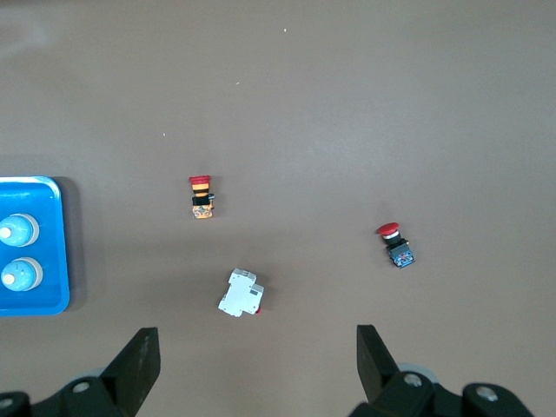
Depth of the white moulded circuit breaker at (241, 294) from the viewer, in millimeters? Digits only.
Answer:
613
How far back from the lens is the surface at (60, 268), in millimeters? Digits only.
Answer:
624
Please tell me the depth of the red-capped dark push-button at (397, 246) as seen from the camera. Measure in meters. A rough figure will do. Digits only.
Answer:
0.60
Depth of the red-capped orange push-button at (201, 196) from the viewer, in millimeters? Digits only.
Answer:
609
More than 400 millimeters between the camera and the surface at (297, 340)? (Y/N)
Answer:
Y
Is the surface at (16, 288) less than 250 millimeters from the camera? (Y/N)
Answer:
N
